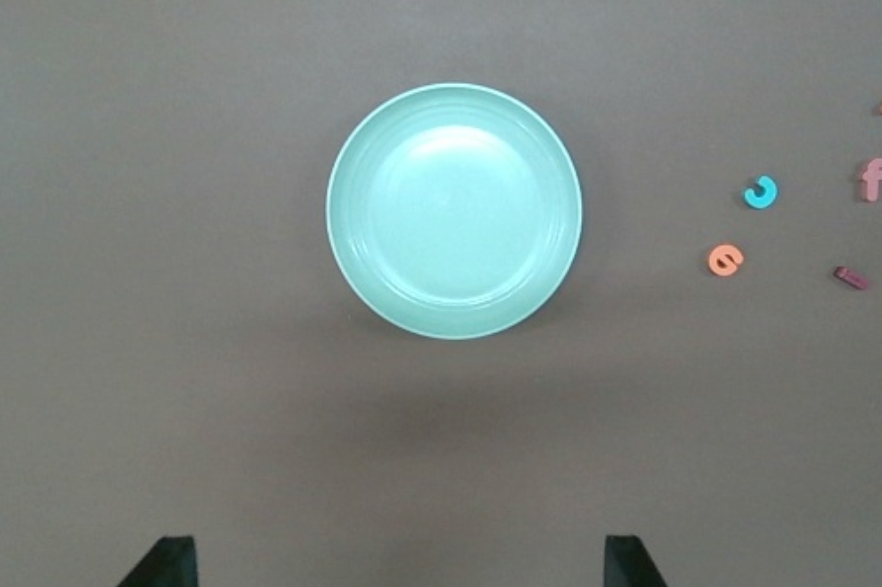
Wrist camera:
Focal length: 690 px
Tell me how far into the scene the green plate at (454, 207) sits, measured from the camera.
Roughly 550 millimetres.

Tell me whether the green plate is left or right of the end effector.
Right.

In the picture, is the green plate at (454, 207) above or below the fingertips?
The green plate at (454, 207) appears above the fingertips in the picture.

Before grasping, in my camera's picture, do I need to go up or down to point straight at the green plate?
Up in the wrist-cam view.

